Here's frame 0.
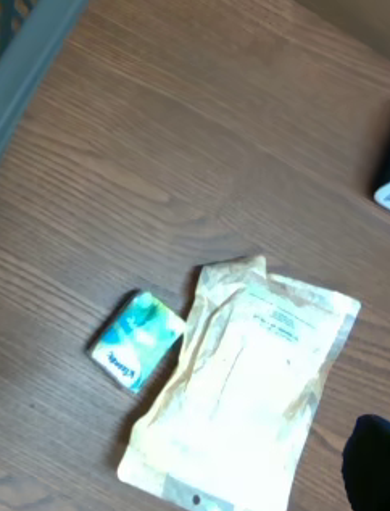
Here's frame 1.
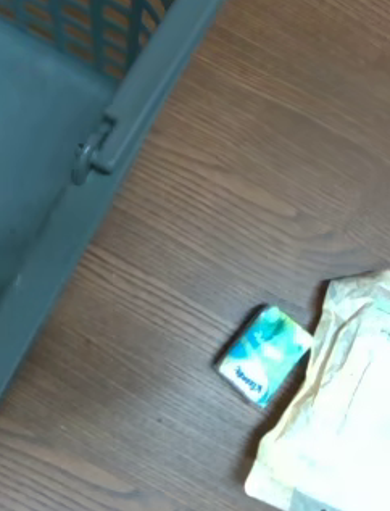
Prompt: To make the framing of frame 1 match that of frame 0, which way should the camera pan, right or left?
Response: right

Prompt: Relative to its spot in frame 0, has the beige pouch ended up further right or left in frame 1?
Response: right

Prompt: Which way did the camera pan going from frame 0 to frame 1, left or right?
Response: left

